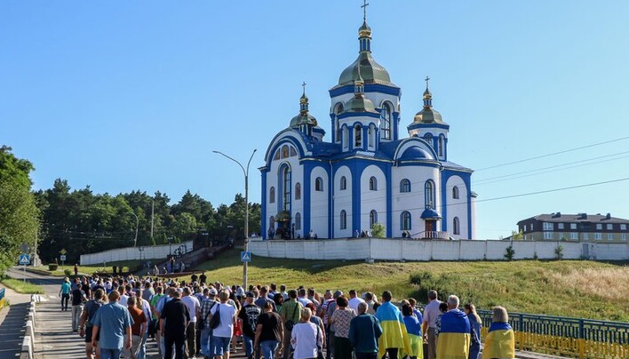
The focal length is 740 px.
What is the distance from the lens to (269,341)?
13.2m

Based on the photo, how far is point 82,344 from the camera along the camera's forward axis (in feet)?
66.0

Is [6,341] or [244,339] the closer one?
[244,339]

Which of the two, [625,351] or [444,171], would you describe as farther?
[444,171]

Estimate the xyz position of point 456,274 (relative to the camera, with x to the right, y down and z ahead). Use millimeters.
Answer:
(8547, 5706, 44649)

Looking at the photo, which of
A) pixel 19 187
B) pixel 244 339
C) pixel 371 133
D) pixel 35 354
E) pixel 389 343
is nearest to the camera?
pixel 389 343

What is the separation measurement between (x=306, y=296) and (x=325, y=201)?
43.9m

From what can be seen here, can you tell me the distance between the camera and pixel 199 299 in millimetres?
17277

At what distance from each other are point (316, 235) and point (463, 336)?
49.2 meters

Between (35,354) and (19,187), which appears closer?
(35,354)

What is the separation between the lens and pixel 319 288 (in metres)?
39.5

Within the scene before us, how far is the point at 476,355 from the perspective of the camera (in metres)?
12.8

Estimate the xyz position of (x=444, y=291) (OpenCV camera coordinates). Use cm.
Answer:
(632, 545, 3592)

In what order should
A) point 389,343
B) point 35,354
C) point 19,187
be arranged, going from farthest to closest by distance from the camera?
point 19,187 → point 35,354 → point 389,343

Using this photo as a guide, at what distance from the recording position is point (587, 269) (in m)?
49.3

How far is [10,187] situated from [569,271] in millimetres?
37230

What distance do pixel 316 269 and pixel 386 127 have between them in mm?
22403

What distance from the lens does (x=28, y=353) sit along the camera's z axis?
604 inches

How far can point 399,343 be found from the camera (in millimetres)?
12630

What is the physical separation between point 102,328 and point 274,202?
5337 cm

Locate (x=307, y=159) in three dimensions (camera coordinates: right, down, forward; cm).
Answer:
(-55, -165, 6115)

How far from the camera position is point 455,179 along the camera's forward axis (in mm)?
66718

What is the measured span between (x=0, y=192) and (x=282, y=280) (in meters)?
19.1
